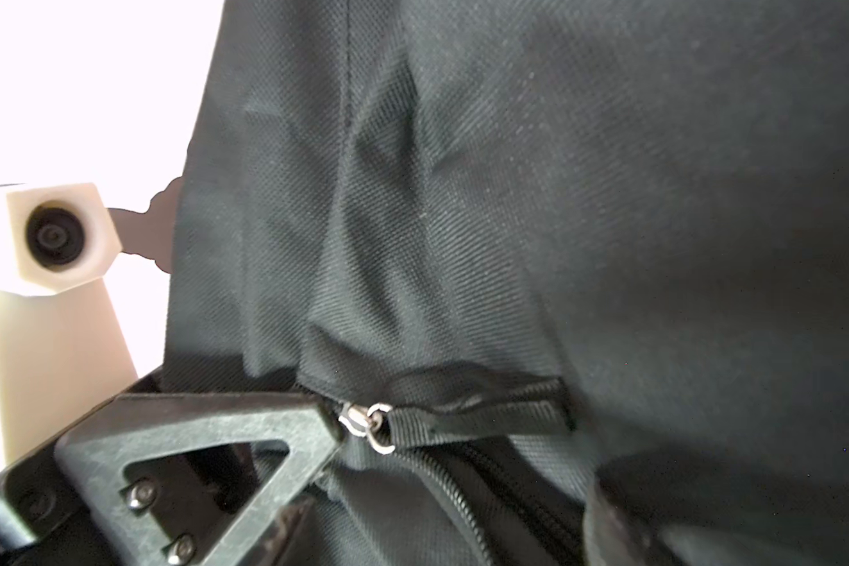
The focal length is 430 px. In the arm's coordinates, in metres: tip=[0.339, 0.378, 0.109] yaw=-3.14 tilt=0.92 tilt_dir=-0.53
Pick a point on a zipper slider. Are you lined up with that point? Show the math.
Zipper slider: at (361, 422)
Going straight down, the gripper lands at: (495, 497)
Offset right in the image ≈ -0.035 m
Offset up in the image ≈ 0.011 m
Image right, in the arm's axes = (cos(yaw), sin(yaw)) = (cos(-3.14), sin(-3.14)) = (-1.000, -0.002)
Image up, in the arm's axes = (-sin(yaw), cos(yaw)) = (0.002, -1.000)
Move = offset right * image right + offset up * image up = -0.035 * (-1.000, -0.002) + 0.011 * (0.002, -1.000) = (0.035, -0.011) m
Target = tip + move = (0.339, 0.378) + (0.035, -0.011) = (0.374, 0.367) m
Length of the move = sqrt(0.035^2 + (-0.011)^2) = 0.037 m
Lined up (within 0.02 m)? 0.037 >= 0.02, so no
